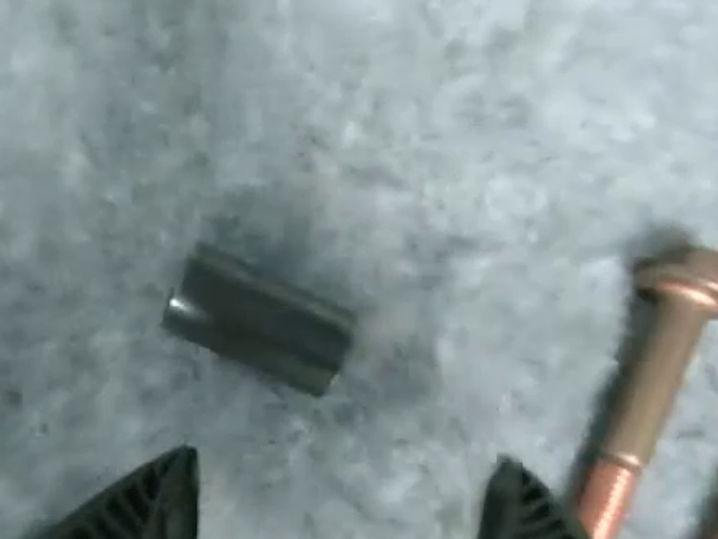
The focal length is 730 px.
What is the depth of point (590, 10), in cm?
17.8
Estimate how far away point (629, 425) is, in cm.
15.0
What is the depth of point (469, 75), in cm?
17.0
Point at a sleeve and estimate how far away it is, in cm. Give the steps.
Position in the image: (256, 321)
Opposite edges: (178, 283), (344, 359)
Apparent span = sqrt((344 - 178)^2 + (359 - 283)^2) = 183 px
Real span ≈ 3.5 cm
Depth = focal length * real span / apparent span = 730 * 3.5 / 183 = 14.0 cm
